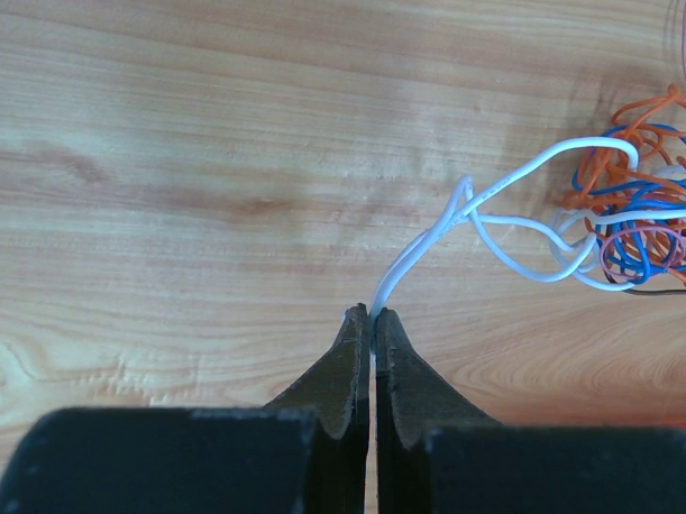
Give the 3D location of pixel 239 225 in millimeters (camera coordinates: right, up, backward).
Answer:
(-37, 11, -178)

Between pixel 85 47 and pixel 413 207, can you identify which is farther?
pixel 413 207

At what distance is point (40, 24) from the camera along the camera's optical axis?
0.468 ft

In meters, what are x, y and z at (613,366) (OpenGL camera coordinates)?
(0.147, -0.059, -0.251)

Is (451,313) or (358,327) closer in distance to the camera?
(358,327)

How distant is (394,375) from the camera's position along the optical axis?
0.093m

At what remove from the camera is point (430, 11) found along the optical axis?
16.1cm

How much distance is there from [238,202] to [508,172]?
0.105 metres

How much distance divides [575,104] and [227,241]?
5.66 inches

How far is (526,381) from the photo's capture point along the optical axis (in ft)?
0.792

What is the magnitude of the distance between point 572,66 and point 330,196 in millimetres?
104

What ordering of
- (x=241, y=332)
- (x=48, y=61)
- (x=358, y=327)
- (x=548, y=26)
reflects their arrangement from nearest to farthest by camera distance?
(x=358, y=327), (x=48, y=61), (x=548, y=26), (x=241, y=332)

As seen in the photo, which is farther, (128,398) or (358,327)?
(128,398)

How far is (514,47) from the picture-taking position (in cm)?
17.1

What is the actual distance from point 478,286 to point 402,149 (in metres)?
0.073

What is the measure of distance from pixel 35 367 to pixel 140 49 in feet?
0.397

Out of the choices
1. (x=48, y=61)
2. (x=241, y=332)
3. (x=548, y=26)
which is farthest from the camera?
(x=241, y=332)

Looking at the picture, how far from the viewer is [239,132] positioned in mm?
165

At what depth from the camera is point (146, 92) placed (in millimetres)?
155

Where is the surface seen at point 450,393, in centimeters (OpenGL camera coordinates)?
(2.0, -2.5, -8.6)

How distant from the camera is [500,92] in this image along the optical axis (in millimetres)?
176

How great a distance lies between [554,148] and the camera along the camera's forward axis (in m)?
0.181
